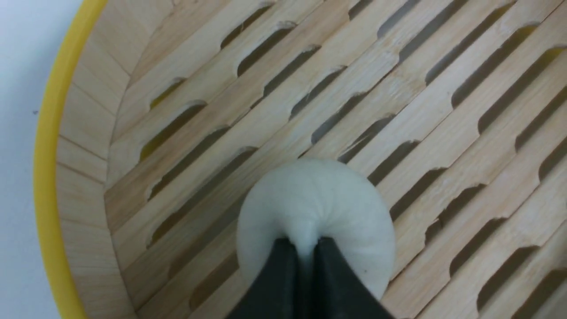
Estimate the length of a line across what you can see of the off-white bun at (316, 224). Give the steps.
Real size ~ 5.0 cm
Endpoints: (240, 215), (394, 235)
Apparent size = sqrt((394 - 240)**2 + (235 - 215)**2) = 155 px
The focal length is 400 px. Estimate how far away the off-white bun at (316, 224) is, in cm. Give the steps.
Depth = focal length * real size / apparent size = 400 * 5.0 / 155 = 12.9 cm
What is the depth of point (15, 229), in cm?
18.5
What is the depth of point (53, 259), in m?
0.122
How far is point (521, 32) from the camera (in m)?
0.170
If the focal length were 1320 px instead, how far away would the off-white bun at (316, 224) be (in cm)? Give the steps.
Depth = focal length * real size / apparent size = 1320 * 5.0 / 155 = 42.6 cm
